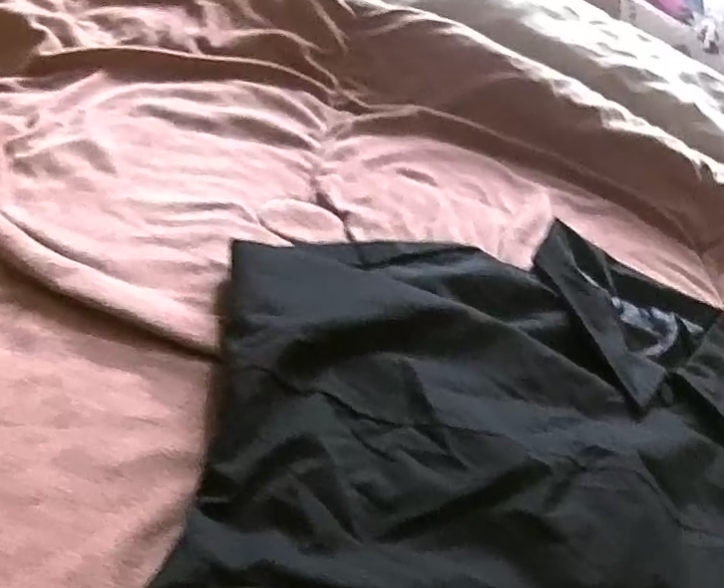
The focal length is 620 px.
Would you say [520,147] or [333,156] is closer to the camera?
[333,156]

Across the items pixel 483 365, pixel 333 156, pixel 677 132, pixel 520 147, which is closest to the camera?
pixel 483 365

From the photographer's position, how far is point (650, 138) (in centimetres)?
59.5

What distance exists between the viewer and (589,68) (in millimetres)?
751

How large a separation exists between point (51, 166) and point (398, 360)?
258 millimetres

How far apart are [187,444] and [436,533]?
10.2 centimetres

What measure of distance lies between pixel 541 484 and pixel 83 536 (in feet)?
0.57

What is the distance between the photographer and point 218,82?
0.50 m

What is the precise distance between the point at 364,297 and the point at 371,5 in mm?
428

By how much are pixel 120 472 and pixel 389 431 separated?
105mm

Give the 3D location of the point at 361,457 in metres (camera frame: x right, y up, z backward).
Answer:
(0.000, -0.060, -0.219)

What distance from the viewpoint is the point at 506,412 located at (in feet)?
0.85

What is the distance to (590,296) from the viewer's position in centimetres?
36.5

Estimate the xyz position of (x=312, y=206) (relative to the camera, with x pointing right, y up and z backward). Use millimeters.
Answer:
(-32, 58, -396)

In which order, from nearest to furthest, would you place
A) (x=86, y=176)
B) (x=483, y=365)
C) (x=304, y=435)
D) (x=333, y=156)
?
1. (x=304, y=435)
2. (x=483, y=365)
3. (x=86, y=176)
4. (x=333, y=156)

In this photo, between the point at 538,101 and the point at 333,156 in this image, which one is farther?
the point at 538,101

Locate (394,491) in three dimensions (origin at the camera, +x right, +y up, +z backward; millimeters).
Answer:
(12, -71, -211)

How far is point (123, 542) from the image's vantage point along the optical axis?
0.18 metres

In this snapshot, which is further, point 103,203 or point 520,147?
point 520,147

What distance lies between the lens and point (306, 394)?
23.6 centimetres

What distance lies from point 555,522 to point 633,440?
82mm

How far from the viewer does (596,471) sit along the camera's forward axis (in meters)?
0.24

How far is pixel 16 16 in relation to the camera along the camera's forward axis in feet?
1.47
